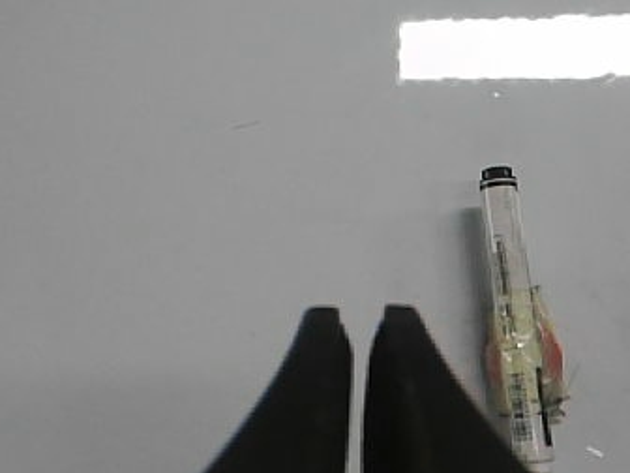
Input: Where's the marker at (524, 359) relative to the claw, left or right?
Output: right
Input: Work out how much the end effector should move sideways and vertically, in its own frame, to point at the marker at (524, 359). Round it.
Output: 3 inches to the right and 5 inches down
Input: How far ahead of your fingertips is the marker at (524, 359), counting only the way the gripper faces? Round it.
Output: 8 inches
